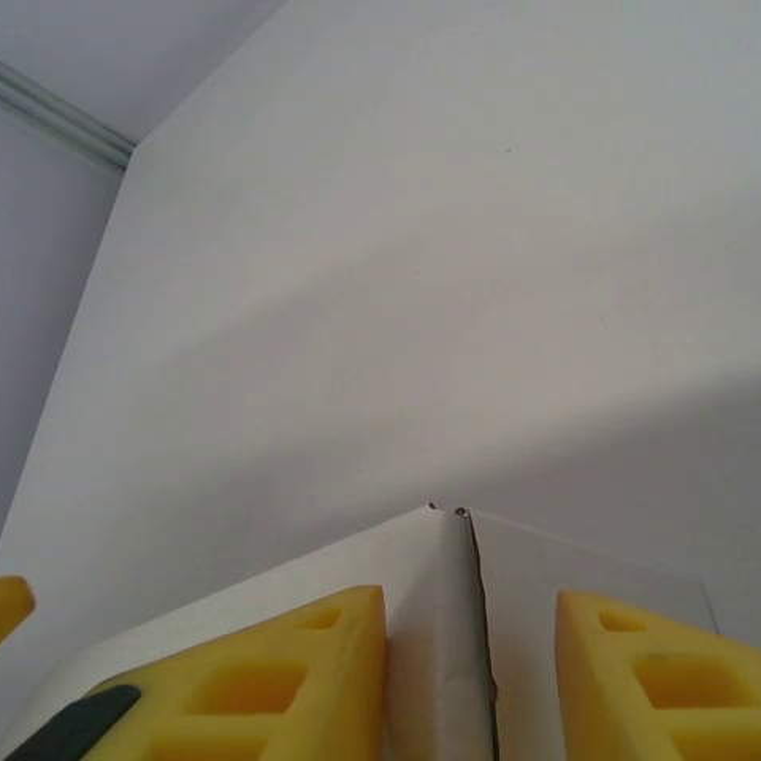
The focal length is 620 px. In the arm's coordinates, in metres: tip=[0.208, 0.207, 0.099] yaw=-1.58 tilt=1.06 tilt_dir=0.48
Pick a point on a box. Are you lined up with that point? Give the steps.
Box: pixel (439, 634)
Spot straight below the gripper: (480, 614)
Gap right in the picture ≈ 0.004 m
Gap up in the picture ≈ -0.003 m
Picture right, in the arm's axes = (cos(yaw), sin(yaw)) = (cos(-1.58), sin(-1.58)) = (-0.009, -1.000)
Picture up, in the arm's axes = (-sin(yaw), cos(yaw)) = (1.000, -0.009)
Move = gap right · picture right + gap up · picture up = 0.004 · (-0.009, -1.000) + (-0.003) · (1.000, -0.009) = (-0.003, -0.004) m
New position = tip + move = (0.208, 0.207) + (-0.003, -0.004) = (0.205, 0.203) m
Length of the move = √((-0.003)² + (-0.004)²) = 0.005 m
Lined up (within 0.02 m)? 0.005 < 0.02, so yes
